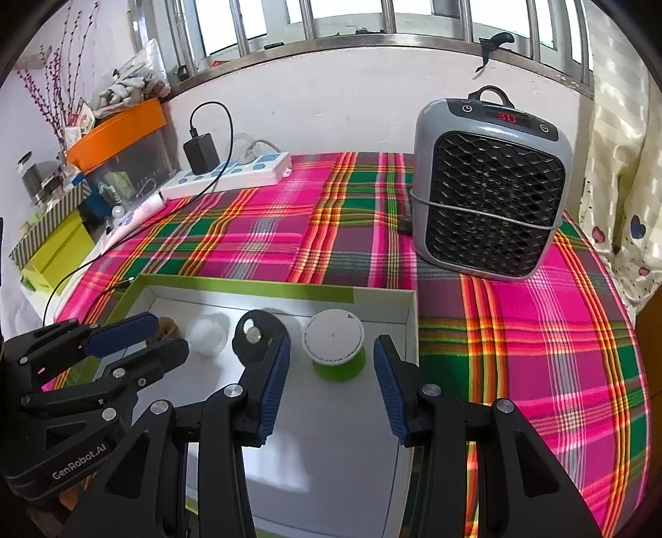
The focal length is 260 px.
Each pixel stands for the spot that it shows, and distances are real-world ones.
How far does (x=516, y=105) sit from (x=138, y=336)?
59.3cm

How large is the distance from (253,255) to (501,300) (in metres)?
0.224

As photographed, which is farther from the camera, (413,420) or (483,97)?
(483,97)

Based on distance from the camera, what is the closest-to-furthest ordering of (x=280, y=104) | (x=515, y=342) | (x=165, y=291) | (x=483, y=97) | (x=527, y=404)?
1. (x=527, y=404)
2. (x=515, y=342)
3. (x=165, y=291)
4. (x=483, y=97)
5. (x=280, y=104)

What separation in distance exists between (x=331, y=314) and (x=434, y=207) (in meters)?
0.098

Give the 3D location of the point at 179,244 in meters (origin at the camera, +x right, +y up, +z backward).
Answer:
(-0.188, 0.042, -0.279)

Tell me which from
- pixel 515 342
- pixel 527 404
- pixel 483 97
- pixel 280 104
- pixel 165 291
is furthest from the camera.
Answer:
pixel 280 104

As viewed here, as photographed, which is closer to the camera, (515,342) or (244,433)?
(244,433)

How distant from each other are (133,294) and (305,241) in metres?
0.177

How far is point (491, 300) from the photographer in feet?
0.548

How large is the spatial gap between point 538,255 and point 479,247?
0.050m

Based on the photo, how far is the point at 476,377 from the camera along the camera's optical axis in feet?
0.435

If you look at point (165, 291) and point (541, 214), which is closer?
point (541, 214)

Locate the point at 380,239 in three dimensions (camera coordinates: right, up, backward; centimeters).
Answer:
(4.8, 3.6, -23.3)

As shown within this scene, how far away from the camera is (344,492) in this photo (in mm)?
99

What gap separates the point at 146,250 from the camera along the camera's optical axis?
28.6 cm

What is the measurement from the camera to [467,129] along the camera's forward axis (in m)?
0.112

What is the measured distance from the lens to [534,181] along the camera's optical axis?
11.0cm

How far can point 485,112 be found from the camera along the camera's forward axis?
10.6 centimetres

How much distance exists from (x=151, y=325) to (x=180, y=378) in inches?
1.88

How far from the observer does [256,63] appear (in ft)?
1.119

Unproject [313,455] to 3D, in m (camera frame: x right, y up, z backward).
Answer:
(-0.009, -0.098, -0.116)

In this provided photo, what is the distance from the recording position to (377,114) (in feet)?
1.256
